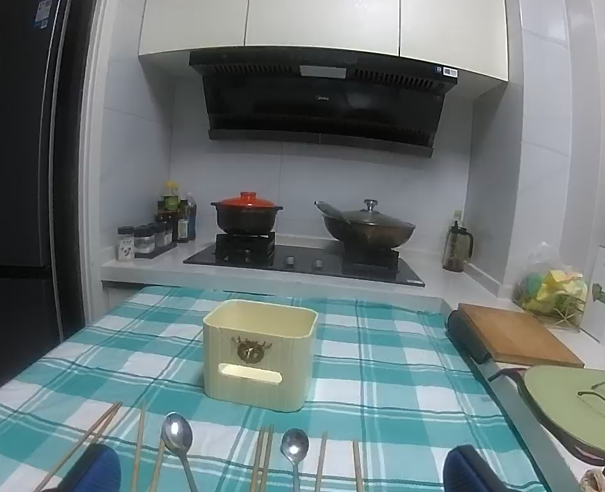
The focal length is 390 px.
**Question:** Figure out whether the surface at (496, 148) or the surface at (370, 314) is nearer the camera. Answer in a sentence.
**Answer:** Of the surface at (370, 314) and the surface at (496, 148), nearest the camera position is the surface at (370, 314).

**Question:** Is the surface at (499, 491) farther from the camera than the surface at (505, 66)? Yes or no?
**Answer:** no

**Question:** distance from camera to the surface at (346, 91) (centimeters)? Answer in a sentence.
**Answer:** In camera coordinates, the surface at (346, 91) has a depth of 136.5 cm.

